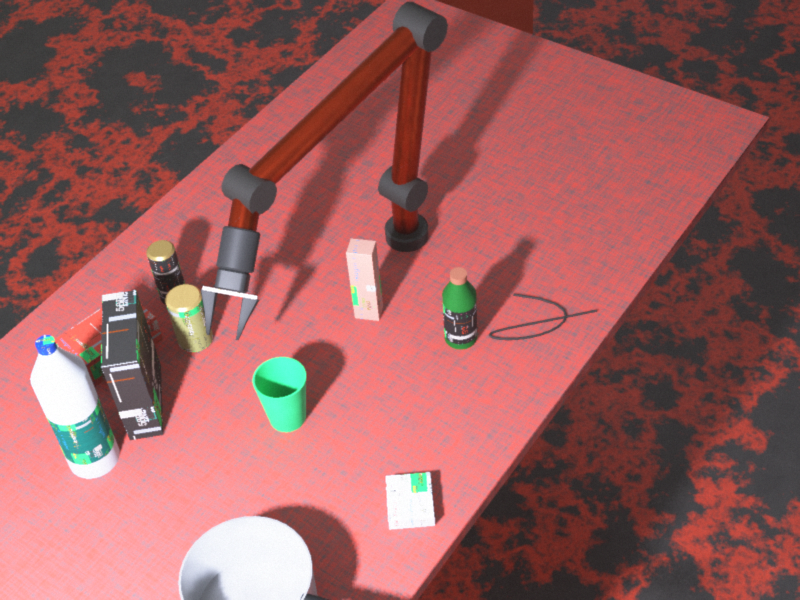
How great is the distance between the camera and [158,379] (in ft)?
7.25

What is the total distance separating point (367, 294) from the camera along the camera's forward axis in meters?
2.26

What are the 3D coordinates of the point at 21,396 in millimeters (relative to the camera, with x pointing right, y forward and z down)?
(-688, 2241, 175)

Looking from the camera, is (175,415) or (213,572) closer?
(213,572)

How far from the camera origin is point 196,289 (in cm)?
222.4

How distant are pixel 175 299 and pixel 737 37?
2.66 meters

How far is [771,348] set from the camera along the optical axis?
328.1 cm

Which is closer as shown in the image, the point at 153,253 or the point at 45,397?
the point at 45,397

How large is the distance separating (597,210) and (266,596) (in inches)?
40.59

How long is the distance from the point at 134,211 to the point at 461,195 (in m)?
1.58

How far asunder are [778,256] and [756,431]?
2.053 ft

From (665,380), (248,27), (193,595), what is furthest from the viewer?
(248,27)

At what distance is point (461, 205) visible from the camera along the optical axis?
2.50 m

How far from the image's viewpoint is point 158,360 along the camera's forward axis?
224.6 centimetres

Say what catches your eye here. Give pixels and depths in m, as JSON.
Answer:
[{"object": "box", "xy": [365, 279], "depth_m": 2.227}]

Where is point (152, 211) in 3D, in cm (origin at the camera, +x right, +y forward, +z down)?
(-51.1, 254.7, -18.3)

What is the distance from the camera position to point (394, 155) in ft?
7.52

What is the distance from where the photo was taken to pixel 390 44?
211.6 centimetres
